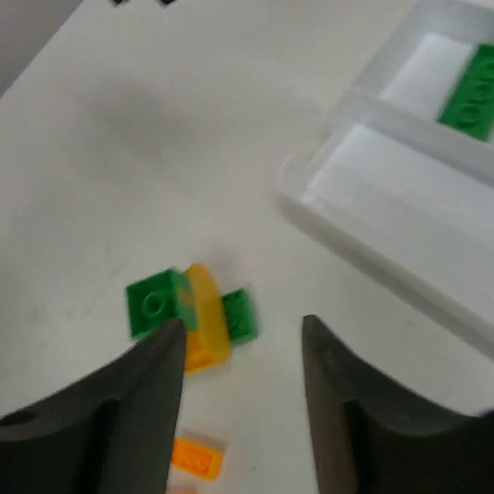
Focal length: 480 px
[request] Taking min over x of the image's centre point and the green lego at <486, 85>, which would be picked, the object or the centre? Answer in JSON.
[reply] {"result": "the centre"}
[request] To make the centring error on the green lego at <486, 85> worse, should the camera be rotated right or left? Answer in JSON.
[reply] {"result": "left"}
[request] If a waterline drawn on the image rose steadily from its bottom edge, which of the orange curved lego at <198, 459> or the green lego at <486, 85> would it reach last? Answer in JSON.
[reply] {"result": "the green lego"}
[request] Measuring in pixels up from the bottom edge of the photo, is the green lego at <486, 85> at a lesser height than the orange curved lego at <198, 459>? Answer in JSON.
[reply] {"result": "no"}
